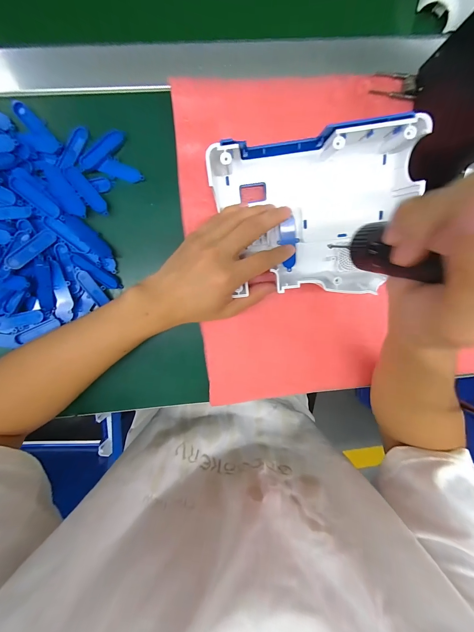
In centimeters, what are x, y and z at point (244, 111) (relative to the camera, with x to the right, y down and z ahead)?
(0.7, -21.4, 26.0)

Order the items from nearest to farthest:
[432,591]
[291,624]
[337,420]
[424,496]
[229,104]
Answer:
[291,624] → [432,591] → [424,496] → [229,104] → [337,420]

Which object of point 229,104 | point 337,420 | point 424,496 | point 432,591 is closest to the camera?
point 432,591

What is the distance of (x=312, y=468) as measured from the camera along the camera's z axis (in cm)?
30.6

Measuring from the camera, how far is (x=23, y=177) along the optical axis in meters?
0.242

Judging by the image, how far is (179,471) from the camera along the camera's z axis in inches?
10.57

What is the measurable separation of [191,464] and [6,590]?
161mm

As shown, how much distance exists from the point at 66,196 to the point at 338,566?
40.5 centimetres

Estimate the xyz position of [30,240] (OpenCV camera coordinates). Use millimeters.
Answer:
(-212, -77, 254)

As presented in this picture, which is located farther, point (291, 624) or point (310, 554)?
point (310, 554)

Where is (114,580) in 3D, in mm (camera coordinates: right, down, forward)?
(-83, 179, 168)

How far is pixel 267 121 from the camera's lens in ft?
0.879

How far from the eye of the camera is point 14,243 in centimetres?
24.9

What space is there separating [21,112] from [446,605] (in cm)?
53.5

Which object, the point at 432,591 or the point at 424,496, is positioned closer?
the point at 432,591

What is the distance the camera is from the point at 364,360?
0.965 feet

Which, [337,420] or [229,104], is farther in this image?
[337,420]

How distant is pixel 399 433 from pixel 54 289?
1.323 ft

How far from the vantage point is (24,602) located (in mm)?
146

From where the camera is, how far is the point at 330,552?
0.202 meters

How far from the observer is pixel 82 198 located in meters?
0.254

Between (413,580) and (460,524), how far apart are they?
0.060 metres

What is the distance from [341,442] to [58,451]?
2.231ft
